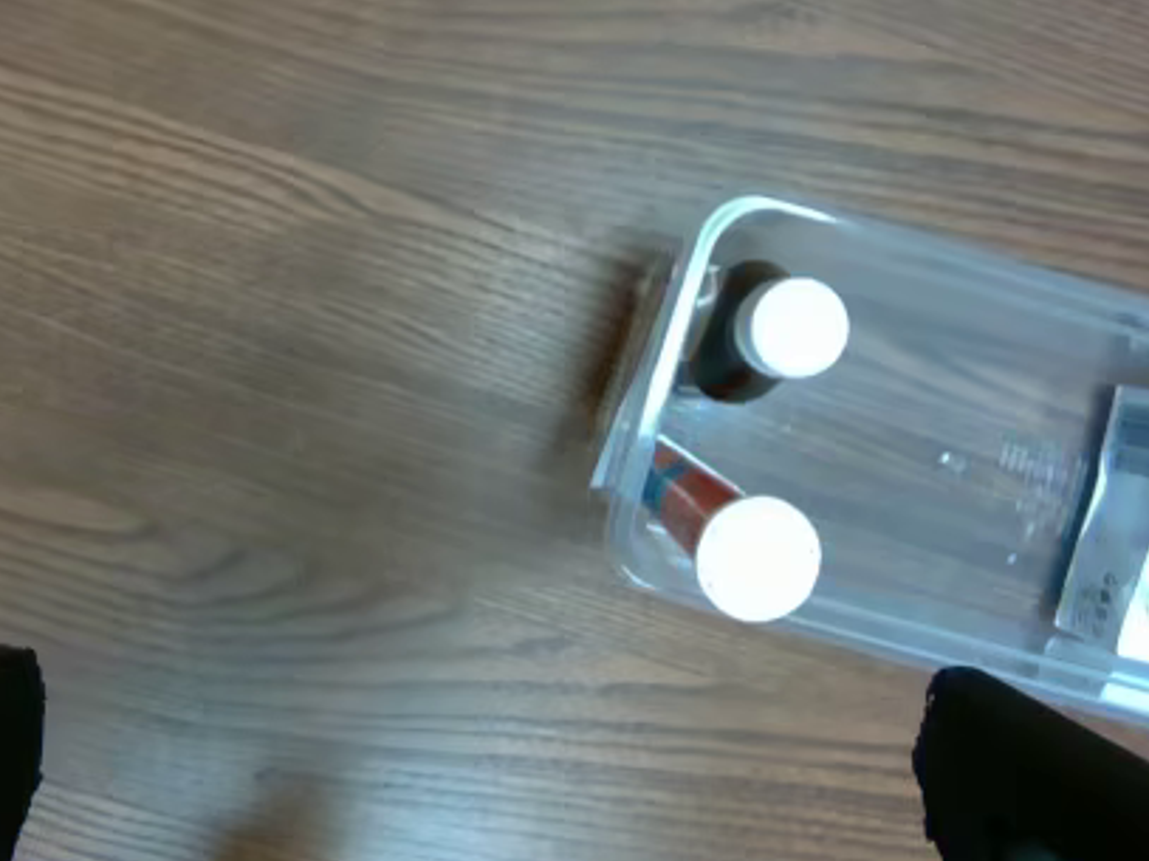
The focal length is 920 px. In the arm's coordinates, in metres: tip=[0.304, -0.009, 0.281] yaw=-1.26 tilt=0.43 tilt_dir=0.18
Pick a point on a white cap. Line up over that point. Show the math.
White cap: pixel (760, 540)
Spot straight below the gripper: (433, 434)
Gap right in the picture ~ 0.087 m
Gap up in the picture ~ -0.015 m
Picture right, in the arm's axes = (cos(yaw), sin(yaw)) = (cos(-1.26), sin(-1.26)) = (0.306, -0.952)
Picture up, in the arm's axes = (-sin(yaw), cos(yaw)) = (0.952, 0.306)
Move = gap right * picture right + gap up * picture up = 0.087 * (0.306, -0.952) + (-0.015) * (0.952, 0.306) = (0.012, -0.087) m
Target = tip + move = (0.304, -0.009) + (0.012, -0.087) = (0.316, -0.096) m
Length of the move = sqrt(0.012**2 + (-0.087)**2) = 0.088 m
Lined up before moving (within 0.02 m)? 0.088 >= 0.02, so no
